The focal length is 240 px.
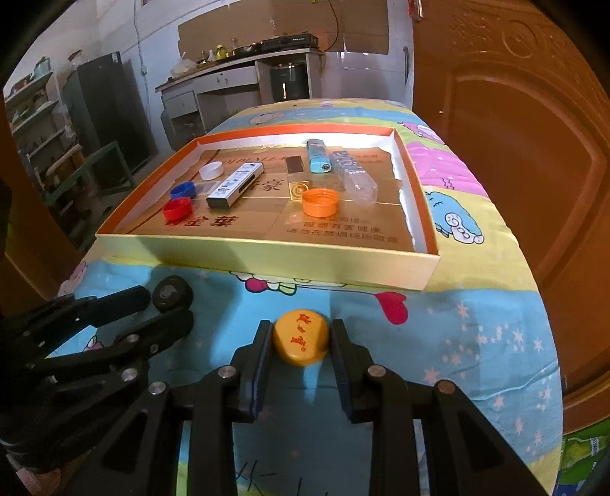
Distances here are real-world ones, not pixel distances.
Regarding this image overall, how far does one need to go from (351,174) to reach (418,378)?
16.7cm

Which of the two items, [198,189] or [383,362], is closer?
[383,362]

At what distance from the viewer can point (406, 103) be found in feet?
3.321

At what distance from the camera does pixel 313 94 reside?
3.892ft

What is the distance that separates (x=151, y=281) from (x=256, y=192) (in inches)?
5.15

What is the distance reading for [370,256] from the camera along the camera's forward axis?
0.398 ft

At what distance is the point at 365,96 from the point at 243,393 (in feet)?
6.671

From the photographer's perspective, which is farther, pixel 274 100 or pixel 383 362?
pixel 274 100

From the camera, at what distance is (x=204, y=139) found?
30.9 cm

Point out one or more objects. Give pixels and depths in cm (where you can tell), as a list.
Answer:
- gas stove [289,40]
- dark fridge [106,107]
- counter [228,68]
- cartoon-print cloth [438,335]: 11.6 cm

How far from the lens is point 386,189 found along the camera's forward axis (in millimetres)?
207

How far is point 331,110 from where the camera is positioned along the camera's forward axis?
1.458ft

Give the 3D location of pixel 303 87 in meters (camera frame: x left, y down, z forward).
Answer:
(-0.001, -1.180, 1.212)

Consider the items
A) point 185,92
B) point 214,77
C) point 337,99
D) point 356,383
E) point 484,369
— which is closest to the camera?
point 356,383

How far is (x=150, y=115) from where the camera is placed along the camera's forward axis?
72.00 inches

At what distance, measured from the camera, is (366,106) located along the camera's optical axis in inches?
18.44

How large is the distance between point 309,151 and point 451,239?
0.184 meters

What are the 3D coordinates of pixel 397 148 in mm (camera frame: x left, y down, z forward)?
(-112, -141, 237)
